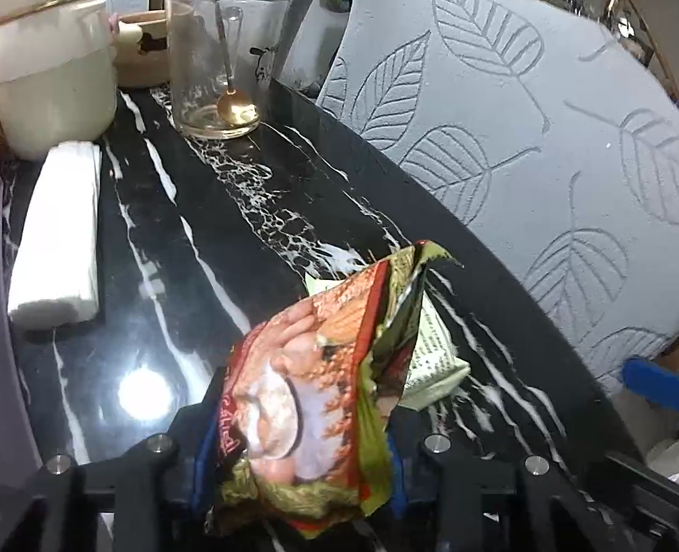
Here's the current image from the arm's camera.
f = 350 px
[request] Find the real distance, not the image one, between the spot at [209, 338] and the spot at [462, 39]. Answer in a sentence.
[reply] The spot at [209, 338] and the spot at [462, 39] sit about 31.3 cm from each other.
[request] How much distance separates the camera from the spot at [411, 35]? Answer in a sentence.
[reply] In this image, the depth of the spot at [411, 35] is roughly 26.3 cm.
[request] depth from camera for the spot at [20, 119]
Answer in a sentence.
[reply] By my estimate, the spot at [20, 119] is 13.6 cm from the camera.
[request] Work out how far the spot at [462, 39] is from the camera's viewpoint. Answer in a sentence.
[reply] By my estimate, the spot at [462, 39] is 24.7 cm from the camera.
